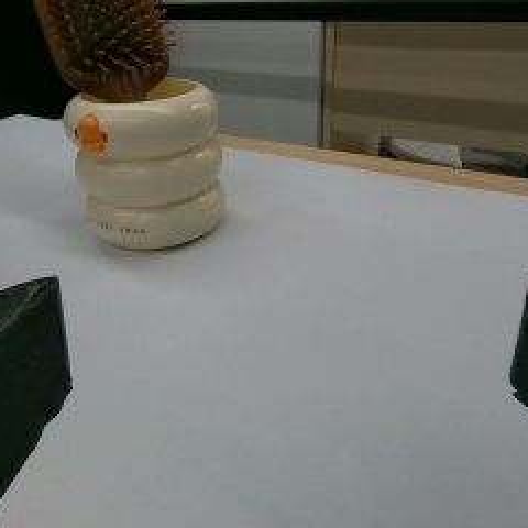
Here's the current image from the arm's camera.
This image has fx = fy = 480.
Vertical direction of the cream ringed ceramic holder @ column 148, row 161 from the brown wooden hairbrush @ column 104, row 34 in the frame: down
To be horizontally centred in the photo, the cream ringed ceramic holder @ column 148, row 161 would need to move right.
